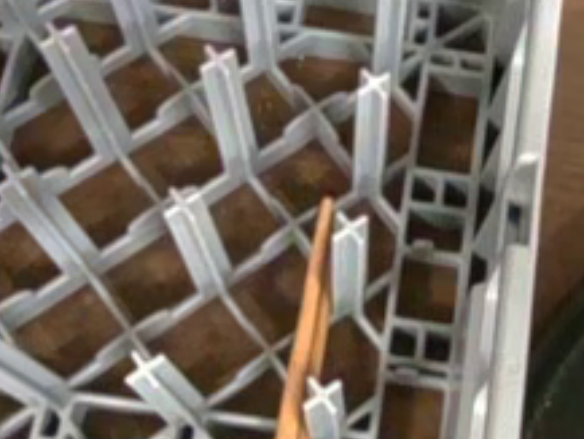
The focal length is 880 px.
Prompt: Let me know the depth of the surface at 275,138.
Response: 0.389 m.

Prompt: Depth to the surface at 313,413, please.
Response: 0.270 m.

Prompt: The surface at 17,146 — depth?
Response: 0.395 m.

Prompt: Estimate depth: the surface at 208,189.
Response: 0.369 m.

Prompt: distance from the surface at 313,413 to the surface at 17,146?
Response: 0.194 m.

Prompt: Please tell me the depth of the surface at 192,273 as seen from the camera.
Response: 0.336 m.

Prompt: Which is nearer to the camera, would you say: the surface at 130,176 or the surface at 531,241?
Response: The surface at 531,241.

